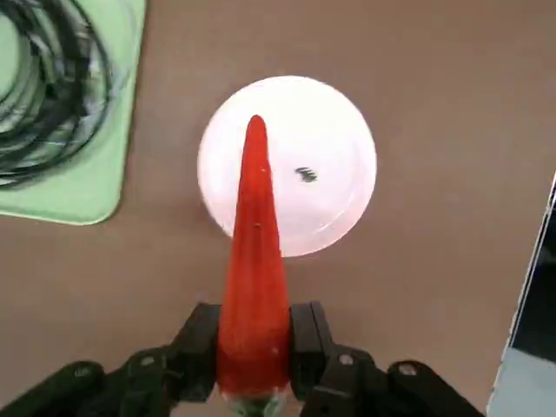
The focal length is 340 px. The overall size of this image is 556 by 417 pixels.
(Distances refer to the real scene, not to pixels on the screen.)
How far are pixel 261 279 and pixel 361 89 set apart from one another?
0.292 metres

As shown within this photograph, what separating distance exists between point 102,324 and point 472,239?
1.414 feet

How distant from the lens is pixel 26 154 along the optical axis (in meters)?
0.305

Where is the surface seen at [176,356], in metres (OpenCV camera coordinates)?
(-0.032, 0.044, 0.103)

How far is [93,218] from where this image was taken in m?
0.336

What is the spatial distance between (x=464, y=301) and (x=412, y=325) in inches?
2.87

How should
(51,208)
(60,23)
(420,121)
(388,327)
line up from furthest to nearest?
(388,327), (420,121), (51,208), (60,23)

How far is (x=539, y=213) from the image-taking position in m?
0.409

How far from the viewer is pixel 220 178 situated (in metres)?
0.339

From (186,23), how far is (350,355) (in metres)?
0.334

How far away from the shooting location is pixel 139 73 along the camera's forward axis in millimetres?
323

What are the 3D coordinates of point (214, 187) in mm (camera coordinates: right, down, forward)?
(-67, -25, 338)

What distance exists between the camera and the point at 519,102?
38.2 centimetres

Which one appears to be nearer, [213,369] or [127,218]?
[213,369]

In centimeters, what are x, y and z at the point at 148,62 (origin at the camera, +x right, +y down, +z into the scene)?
(-12.7, -14.4, 32.3)

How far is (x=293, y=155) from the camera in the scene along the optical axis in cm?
35.2

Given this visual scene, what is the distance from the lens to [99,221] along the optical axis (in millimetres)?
335

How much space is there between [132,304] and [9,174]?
170 millimetres

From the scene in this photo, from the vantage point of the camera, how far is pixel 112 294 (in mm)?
351

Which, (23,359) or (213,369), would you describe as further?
(23,359)

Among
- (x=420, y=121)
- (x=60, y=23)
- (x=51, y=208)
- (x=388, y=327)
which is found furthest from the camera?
(x=388, y=327)

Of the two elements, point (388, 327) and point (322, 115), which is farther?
point (388, 327)

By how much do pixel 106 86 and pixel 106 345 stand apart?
0.873 feet
